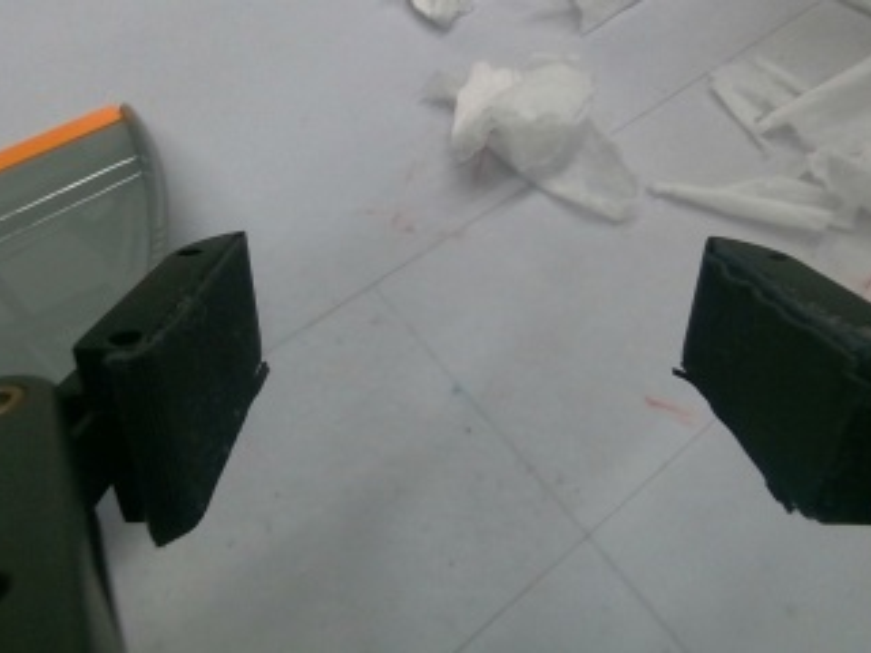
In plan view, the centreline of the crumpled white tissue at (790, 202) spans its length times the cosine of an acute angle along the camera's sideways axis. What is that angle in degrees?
12°.
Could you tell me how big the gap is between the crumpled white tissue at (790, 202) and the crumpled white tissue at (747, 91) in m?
0.02 m.
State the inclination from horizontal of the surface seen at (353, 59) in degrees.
0°.
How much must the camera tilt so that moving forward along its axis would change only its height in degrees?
28°.
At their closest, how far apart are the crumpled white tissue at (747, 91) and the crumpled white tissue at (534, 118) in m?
0.05 m.
